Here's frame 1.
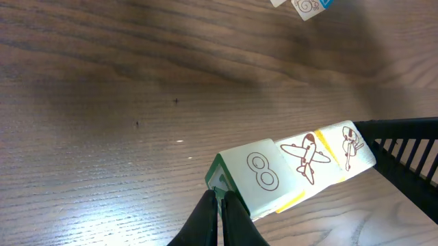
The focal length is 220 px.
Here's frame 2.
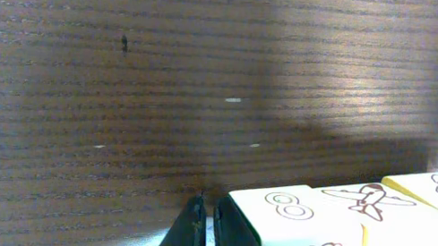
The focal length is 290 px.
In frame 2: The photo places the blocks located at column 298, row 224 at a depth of 84 mm.
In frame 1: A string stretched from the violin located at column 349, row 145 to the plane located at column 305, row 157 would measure 34 mm.
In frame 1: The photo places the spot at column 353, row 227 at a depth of 299 mm.
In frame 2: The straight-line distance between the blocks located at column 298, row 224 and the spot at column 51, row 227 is 74 mm.
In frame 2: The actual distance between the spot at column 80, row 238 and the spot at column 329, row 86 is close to 99 mm.
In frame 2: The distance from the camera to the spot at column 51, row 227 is 88 mm.
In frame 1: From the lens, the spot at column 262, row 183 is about 93 mm away.
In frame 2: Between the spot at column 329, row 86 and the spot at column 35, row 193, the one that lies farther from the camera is the spot at column 329, row 86.
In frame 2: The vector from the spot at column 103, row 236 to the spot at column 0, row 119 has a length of 47 mm.
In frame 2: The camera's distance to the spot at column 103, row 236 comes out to 93 mm.
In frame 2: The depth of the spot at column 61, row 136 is 85 mm.
